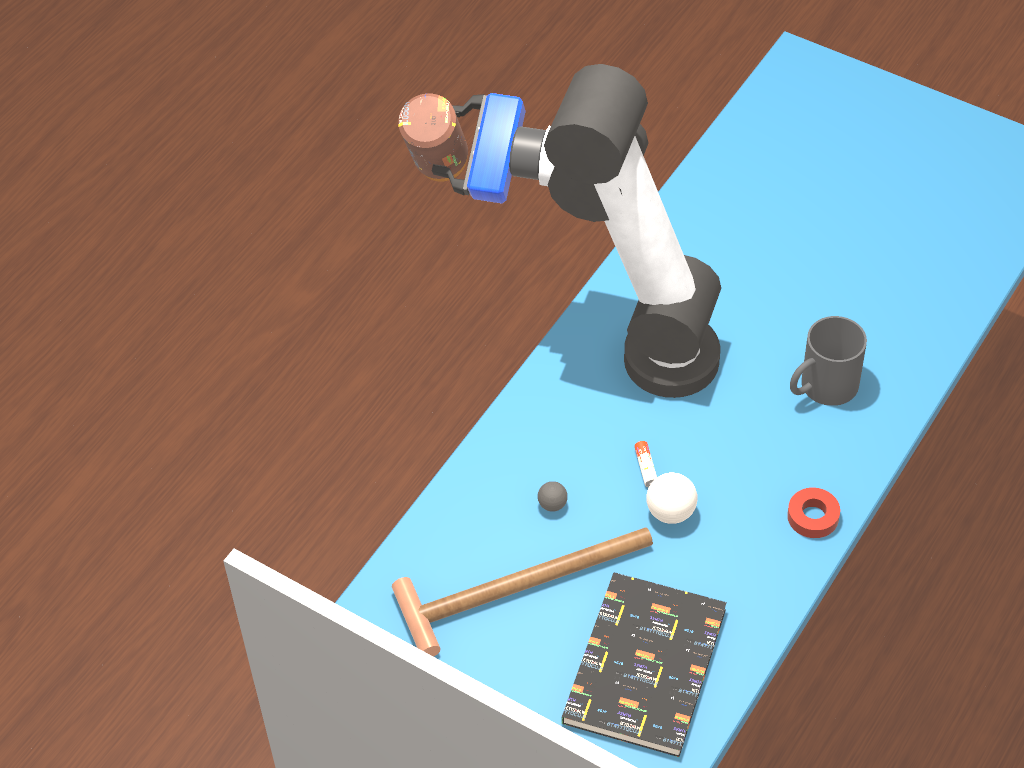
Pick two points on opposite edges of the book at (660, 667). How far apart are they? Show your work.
True size ~ 15.1 cm
Edge pixels: (587, 645), (702, 681)
Size in the image = sqrt((702 - 587)**2 + (681 - 645)**2) = 121 px
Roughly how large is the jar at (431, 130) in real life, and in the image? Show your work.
True size ~ 9.7 cm
Edge pixels: (417, 96), (445, 165)
Size in the image = sqrt((445 - 417)**2 + (165 - 96)**2) = 74 px
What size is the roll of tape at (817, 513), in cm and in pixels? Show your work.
True size ~ 6.7 cm
Edge pixels: (788, 513), (839, 513)
Size in the image = 839 - 788 = 51 px
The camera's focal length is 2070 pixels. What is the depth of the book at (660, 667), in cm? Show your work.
Distance from the camera = focal length * true size / size in the image = 2070 * 15.1 / 121 = 258.3 cm
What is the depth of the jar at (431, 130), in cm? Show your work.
Distance from the camera = focal length * true size / size in the image = 2070 * 9.7 / 74 = 271.3 cm
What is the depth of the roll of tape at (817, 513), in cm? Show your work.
Distance from the camera = focal length * true size / size in the image = 2070 * 6.7 / 51 = 271.9 cm
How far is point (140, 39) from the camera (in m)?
4.516
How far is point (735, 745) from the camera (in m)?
3.434
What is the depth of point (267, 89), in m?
4.410
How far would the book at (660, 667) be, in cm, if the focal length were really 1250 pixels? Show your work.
Distance from the camera = focal length * true size / size in the image = 1250 * 15.1 / 121 = 156.0 cm
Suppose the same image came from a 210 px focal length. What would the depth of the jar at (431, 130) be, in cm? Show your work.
Distance from the camera = focal length * true size / size in the image = 210 * 9.7 / 74 = 27.5 cm
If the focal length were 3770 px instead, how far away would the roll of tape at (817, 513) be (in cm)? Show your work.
Distance from the camera = focal length * true size / size in the image = 3770 * 6.7 / 51 = 495.3 cm
